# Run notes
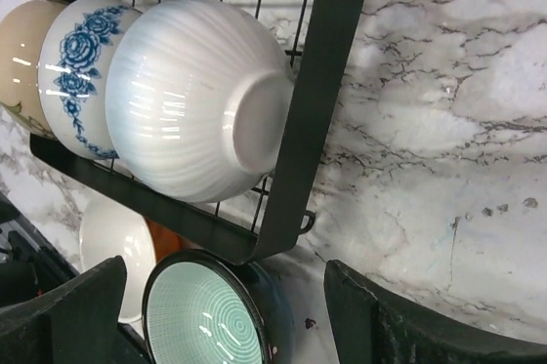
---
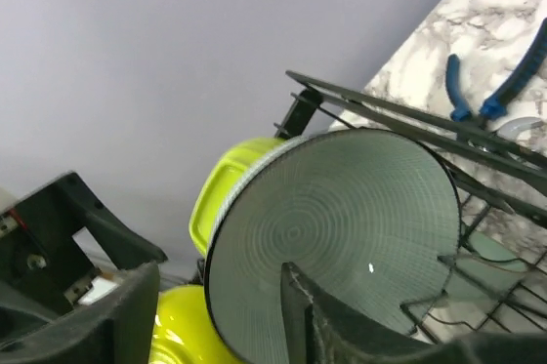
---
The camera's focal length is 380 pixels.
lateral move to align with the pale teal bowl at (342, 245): 2.1 in right
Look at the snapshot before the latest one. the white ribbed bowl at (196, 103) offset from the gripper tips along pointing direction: 3.0 in
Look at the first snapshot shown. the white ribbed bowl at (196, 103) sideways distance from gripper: 0.5 in left
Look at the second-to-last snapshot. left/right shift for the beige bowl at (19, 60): 6.0 in left
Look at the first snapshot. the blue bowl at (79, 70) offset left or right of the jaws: 3.6 in left
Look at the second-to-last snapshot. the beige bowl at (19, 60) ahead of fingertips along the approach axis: 7.4 in
